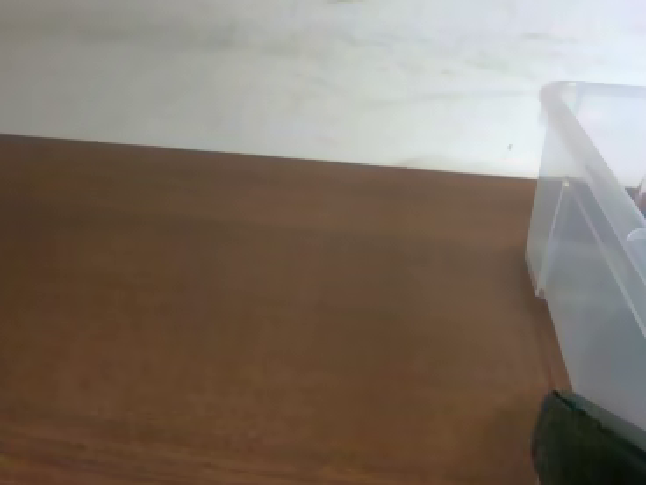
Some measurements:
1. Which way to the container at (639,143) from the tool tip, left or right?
right
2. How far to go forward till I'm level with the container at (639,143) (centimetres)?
33.9
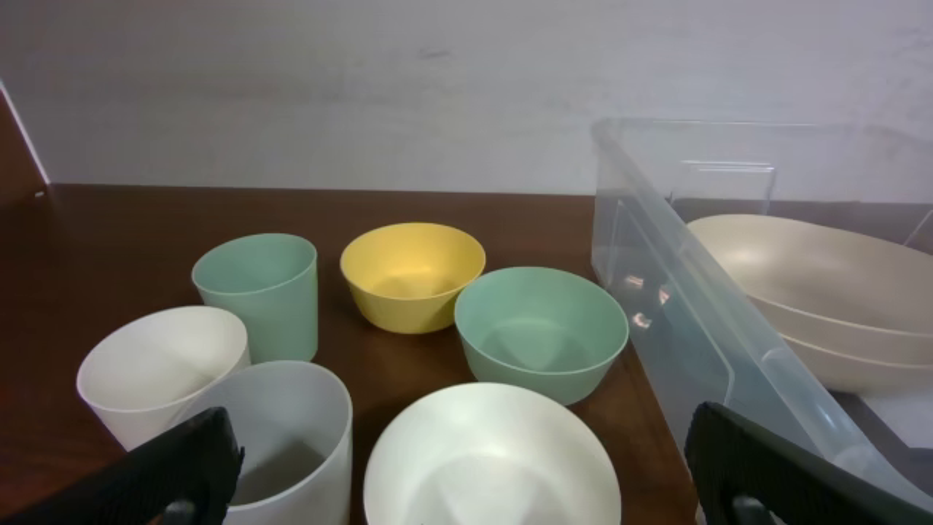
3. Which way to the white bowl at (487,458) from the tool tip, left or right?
right
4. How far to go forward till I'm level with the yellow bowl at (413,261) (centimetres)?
33.1
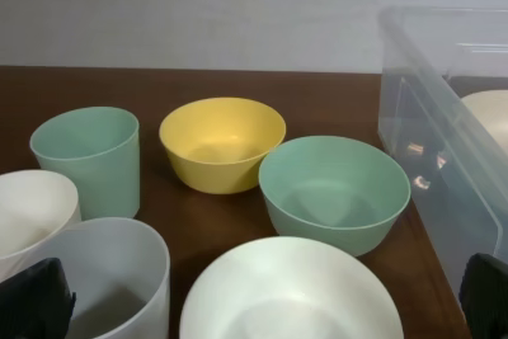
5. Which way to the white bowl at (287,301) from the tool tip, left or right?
right
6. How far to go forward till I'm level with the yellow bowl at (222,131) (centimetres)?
33.1
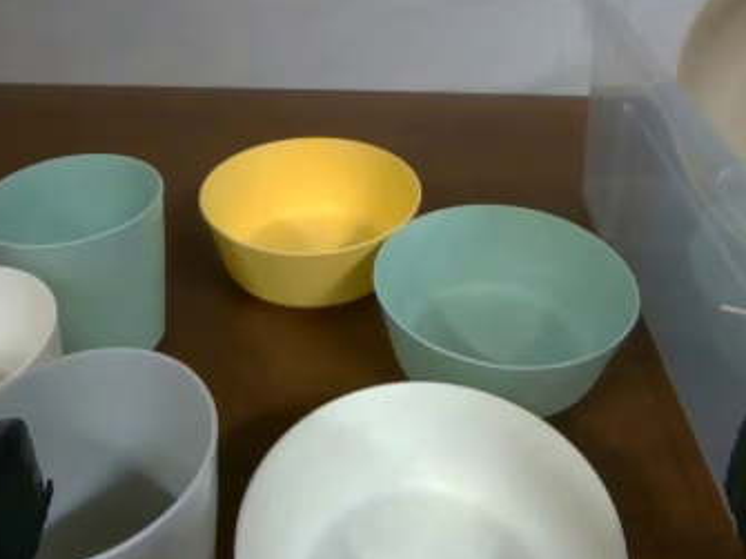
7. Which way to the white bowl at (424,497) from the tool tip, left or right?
right
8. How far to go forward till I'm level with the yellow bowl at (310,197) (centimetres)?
33.1
